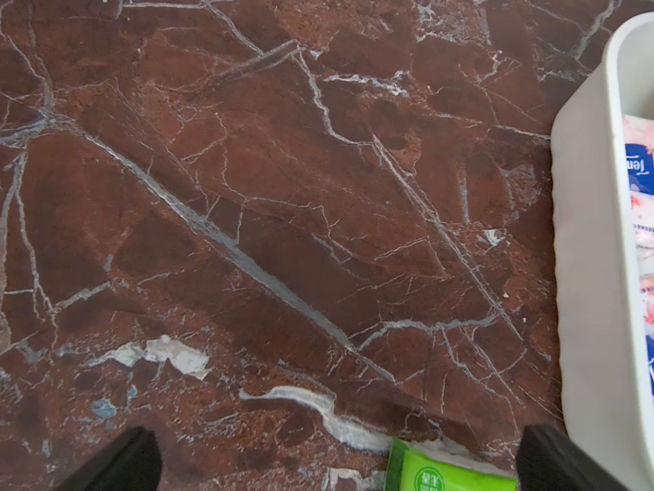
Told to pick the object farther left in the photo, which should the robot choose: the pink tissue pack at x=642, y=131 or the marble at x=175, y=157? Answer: the marble
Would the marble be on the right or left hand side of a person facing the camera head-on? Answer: right
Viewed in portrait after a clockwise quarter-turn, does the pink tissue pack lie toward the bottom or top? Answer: bottom
